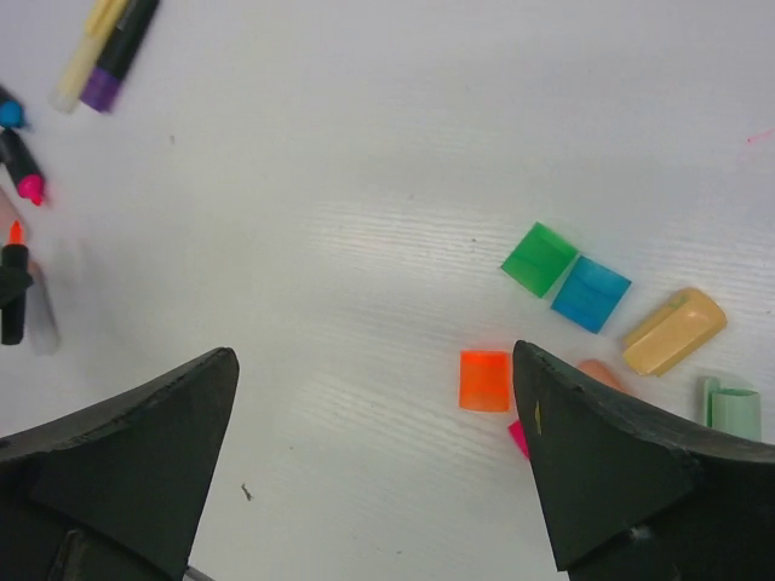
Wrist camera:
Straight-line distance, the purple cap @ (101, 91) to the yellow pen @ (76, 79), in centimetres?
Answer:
4.2 cm
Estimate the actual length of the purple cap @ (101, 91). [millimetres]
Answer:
30 mm
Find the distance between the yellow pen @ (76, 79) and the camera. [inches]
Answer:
15.8 in
